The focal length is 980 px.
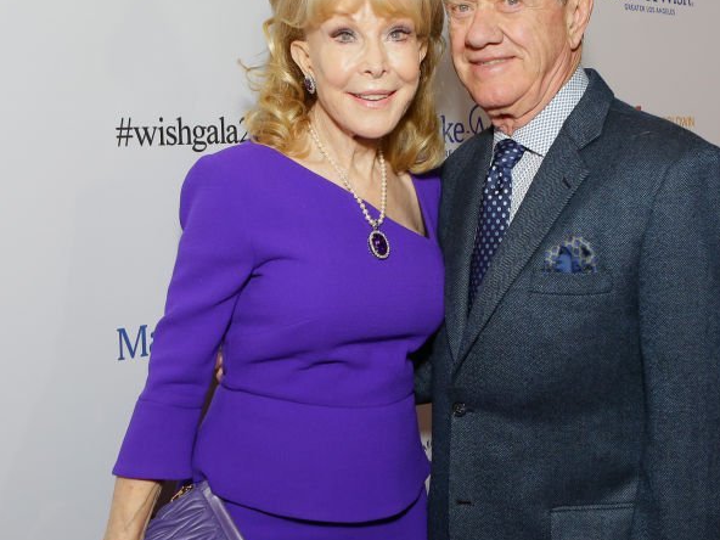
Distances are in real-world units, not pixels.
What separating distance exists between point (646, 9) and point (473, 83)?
1759 mm

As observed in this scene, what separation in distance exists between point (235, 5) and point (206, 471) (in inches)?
44.1

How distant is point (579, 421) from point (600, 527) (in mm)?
190

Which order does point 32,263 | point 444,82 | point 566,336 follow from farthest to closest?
point 444,82, point 32,263, point 566,336

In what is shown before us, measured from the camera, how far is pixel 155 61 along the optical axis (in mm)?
2167

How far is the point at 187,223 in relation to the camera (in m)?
1.73

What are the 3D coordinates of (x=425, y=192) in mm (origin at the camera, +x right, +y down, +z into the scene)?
(139, -166, 2129)

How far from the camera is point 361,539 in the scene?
5.89 ft

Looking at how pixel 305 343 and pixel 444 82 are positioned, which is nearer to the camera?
pixel 305 343

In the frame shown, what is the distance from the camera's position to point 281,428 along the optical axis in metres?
1.74

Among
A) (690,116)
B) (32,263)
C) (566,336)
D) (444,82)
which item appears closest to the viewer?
(566,336)

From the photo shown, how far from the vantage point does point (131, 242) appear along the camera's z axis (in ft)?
7.11

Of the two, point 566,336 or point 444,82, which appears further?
point 444,82

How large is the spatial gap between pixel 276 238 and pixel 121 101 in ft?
2.10

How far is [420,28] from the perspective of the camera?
183 centimetres

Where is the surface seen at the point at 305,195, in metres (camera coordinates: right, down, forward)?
(-0.10, -0.14, 1.77)

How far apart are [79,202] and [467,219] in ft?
2.72

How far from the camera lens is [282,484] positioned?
1731 millimetres

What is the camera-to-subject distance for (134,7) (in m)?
2.12

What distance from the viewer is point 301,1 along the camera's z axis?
70.9 inches

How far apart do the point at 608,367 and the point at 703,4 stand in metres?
2.40

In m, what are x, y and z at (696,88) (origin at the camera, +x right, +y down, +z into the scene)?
(1.21, -0.66, 3.64)

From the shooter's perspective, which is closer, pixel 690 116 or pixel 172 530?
pixel 172 530
